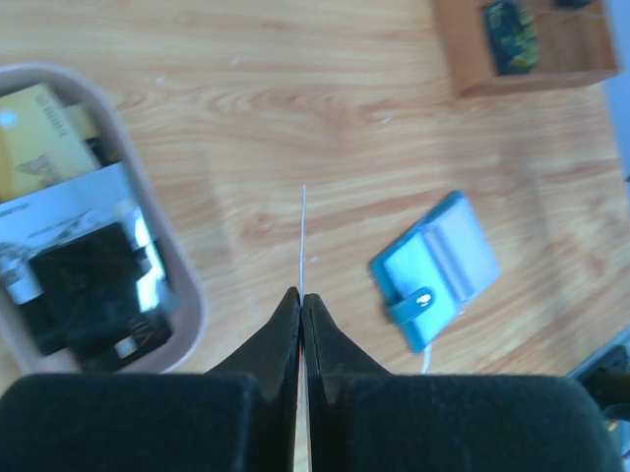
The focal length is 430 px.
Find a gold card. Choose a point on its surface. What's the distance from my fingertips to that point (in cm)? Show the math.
Where the fingertips would meet: at (303, 293), depth ≈ 14.9 cm
Gold card: at (18, 142), depth ≈ 23.5 cm
Ahead = object depth - fingertip depth = 23.5 - 14.9 = 8.6 cm
Right of the fingertips ≈ -16.0 cm
Down from the fingertips ≈ -7.3 cm
Distance = √(ahead² + right² + down²) = √(8.6² + (-16.0)² + (-7.3)²) = 19.6 cm
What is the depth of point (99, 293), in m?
0.26
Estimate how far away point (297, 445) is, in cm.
5.5
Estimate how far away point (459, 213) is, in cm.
43.9
